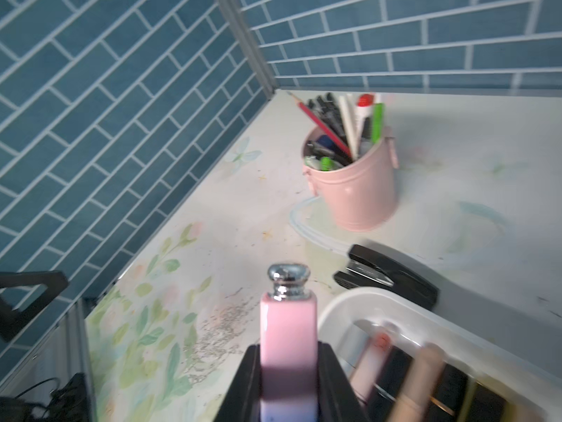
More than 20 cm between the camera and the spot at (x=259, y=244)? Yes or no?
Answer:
yes
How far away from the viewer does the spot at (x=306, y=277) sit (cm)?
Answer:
9.2 cm
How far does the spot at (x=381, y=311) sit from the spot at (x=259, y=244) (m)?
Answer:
0.224 m
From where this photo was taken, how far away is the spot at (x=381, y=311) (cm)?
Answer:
22.4 cm
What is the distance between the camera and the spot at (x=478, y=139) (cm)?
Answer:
32.1 cm
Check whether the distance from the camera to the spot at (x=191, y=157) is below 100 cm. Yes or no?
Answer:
yes
